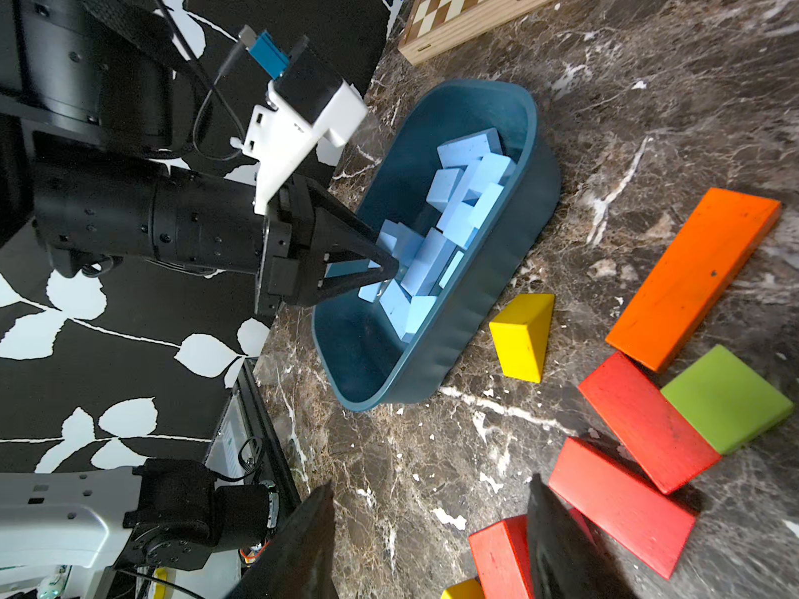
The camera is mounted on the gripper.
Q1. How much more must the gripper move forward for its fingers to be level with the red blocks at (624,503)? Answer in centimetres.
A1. 4.4 cm

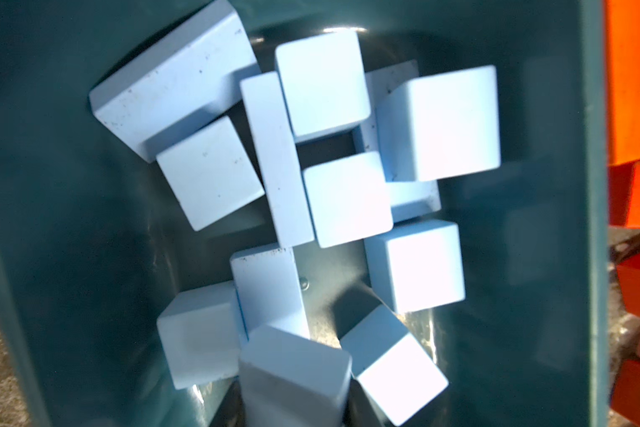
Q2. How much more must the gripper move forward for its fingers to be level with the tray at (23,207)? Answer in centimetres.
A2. 1.1 cm

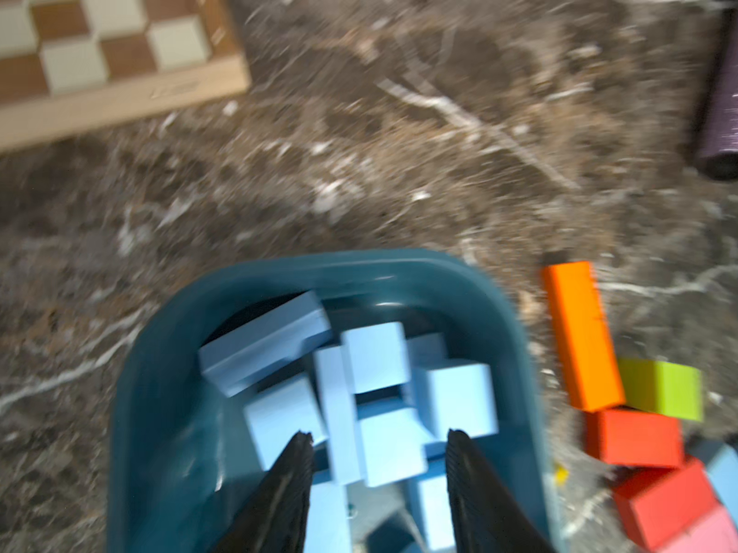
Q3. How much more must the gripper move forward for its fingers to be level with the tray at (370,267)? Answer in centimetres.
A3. 6.3 cm

